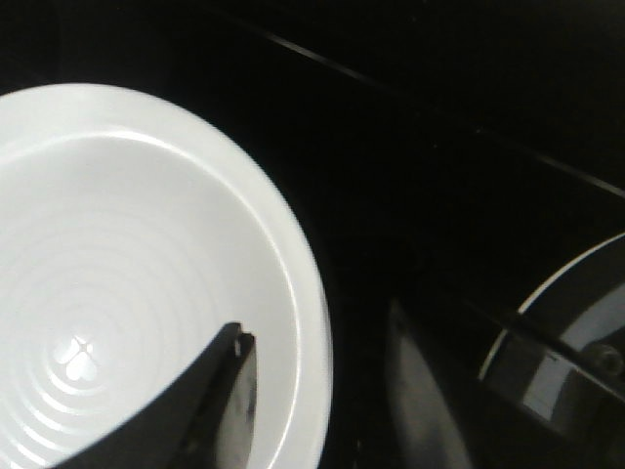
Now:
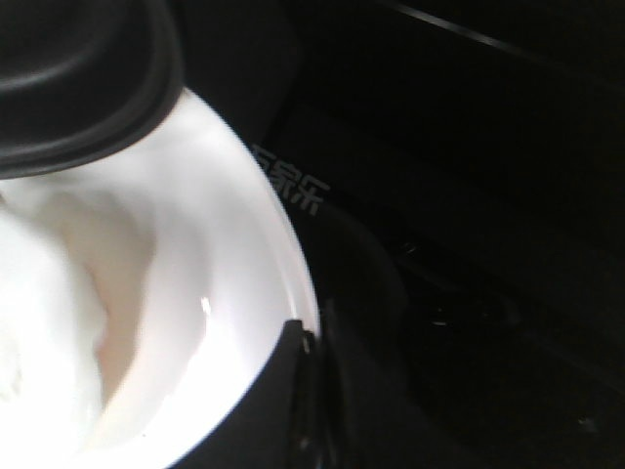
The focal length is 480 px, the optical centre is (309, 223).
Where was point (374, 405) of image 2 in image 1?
on the gripper
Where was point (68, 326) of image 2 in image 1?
out of view
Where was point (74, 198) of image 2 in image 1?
out of view
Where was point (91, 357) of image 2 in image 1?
out of view
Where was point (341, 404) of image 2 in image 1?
on the gripper
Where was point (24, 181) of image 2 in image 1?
out of view
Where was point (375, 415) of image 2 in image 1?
on the gripper
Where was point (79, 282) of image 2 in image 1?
out of view
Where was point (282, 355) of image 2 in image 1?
on the gripper
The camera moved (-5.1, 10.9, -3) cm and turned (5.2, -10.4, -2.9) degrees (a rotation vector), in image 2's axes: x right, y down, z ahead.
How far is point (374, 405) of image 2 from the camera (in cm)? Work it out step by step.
Same point in image 1: it moves with the camera, so can't triangulate
Estimated depth ≈ 7.6 cm
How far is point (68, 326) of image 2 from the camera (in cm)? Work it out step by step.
Same point in image 1: out of view, so can't triangulate
Estimated depth ≈ 16.6 cm
